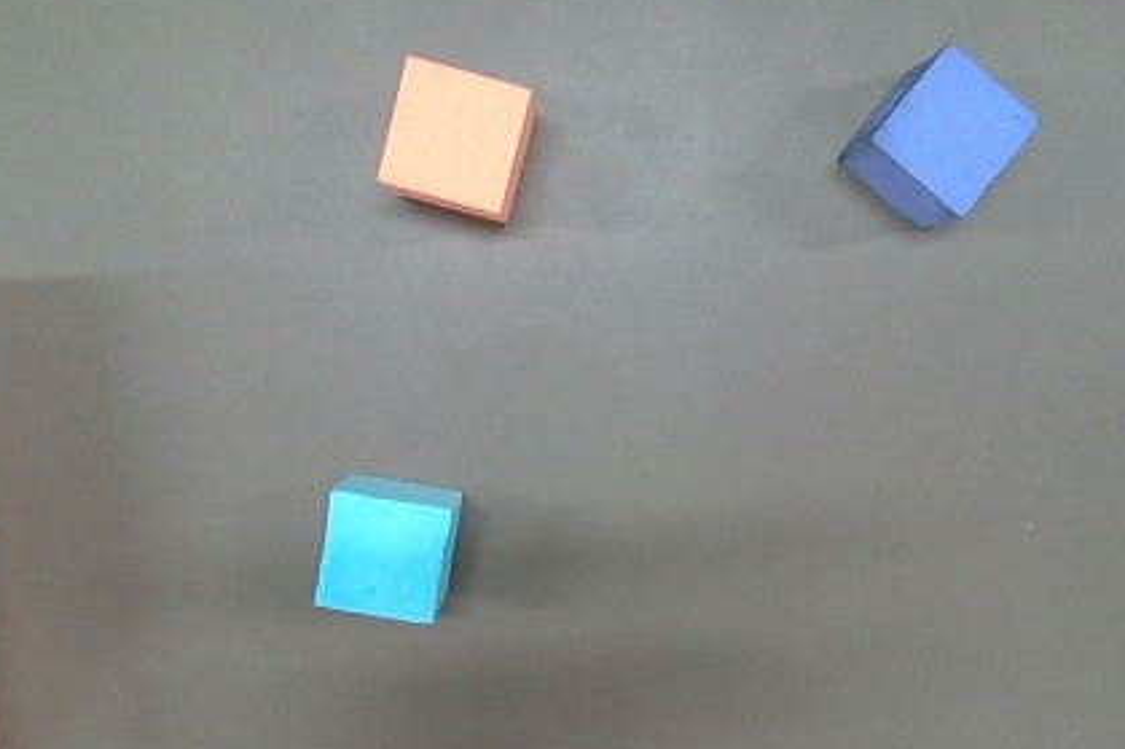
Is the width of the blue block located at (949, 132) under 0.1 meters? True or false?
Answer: True.
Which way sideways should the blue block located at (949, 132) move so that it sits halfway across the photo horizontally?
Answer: Left.
